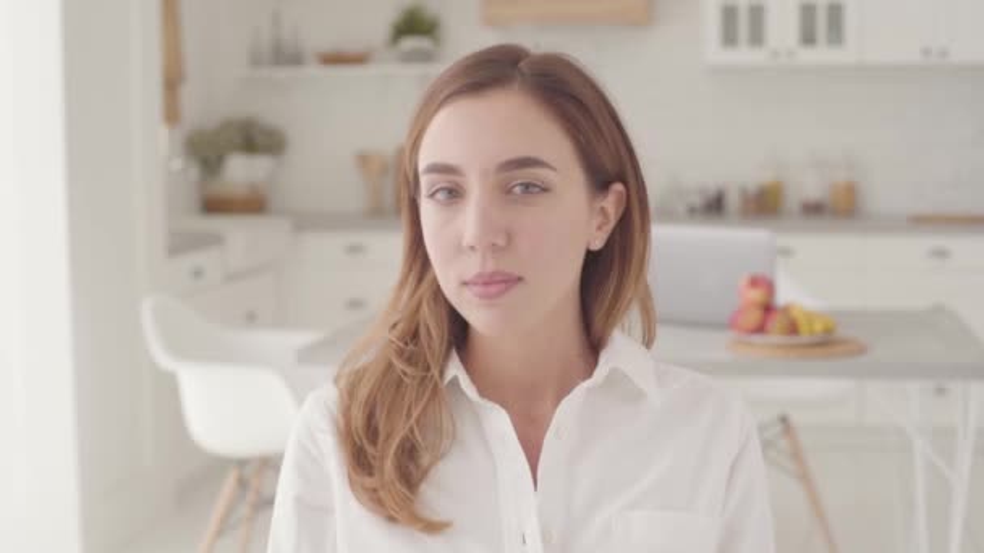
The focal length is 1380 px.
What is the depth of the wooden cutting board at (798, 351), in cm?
286.1
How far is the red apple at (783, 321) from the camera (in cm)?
290.6
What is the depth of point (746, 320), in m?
2.935
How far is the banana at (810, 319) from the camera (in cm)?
288.7
